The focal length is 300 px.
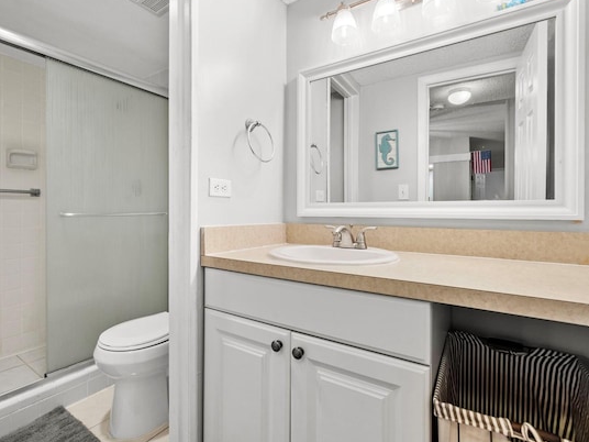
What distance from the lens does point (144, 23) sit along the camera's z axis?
5.90ft

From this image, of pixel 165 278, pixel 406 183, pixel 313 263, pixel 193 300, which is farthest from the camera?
pixel 165 278

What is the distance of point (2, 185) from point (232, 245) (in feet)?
6.46

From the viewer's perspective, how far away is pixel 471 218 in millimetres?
1262

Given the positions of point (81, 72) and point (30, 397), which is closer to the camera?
point (30, 397)

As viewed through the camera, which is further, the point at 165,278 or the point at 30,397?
the point at 165,278

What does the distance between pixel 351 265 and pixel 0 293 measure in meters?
2.54

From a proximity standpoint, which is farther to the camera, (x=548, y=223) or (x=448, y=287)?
(x=548, y=223)

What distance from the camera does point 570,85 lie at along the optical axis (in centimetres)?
107

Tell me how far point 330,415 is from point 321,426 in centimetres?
5

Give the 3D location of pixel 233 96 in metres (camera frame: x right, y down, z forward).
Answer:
(-0.28, -0.56, 1.34)

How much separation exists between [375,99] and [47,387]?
2240 millimetres

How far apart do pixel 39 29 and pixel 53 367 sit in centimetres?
201

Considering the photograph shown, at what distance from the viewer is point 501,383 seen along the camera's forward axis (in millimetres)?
1044

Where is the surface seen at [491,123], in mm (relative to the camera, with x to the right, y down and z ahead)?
(770, -383, 1228)

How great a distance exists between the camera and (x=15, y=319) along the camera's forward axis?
6.99 feet

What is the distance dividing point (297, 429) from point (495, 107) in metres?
1.35

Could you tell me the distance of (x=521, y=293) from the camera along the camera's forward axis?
2.25 feet

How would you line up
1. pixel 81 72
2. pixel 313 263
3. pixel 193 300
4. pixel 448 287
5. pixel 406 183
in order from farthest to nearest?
1. pixel 81 72
2. pixel 406 183
3. pixel 193 300
4. pixel 313 263
5. pixel 448 287

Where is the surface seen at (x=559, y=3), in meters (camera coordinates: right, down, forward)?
(0.92, -0.75, 1.09)

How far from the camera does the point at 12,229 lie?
210 cm

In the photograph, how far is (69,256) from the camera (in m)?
1.78

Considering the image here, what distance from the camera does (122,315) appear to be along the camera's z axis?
2.05 meters
